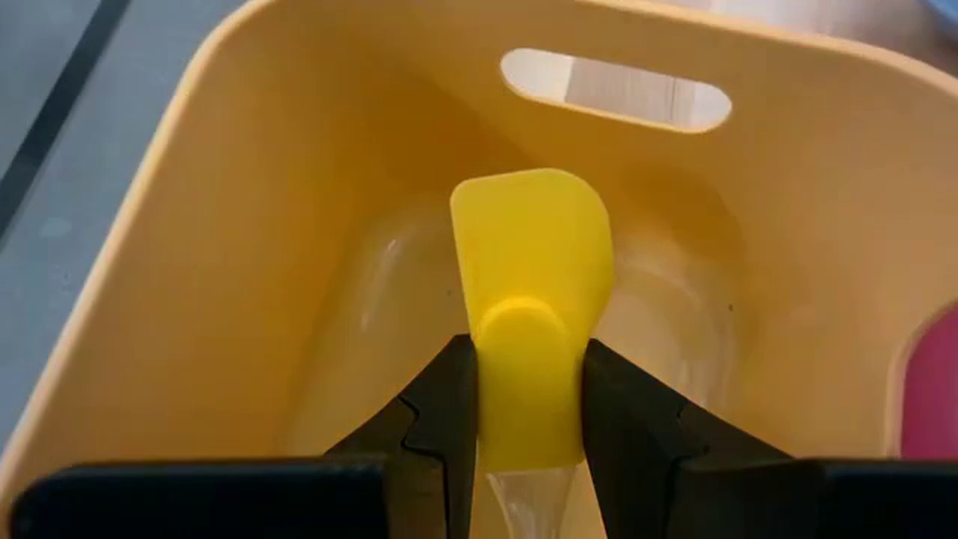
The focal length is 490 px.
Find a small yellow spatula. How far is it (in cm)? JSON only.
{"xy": [530, 217], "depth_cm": 9.5}
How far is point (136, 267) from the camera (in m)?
0.076
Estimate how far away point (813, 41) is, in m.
0.079
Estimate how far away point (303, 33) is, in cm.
8.8
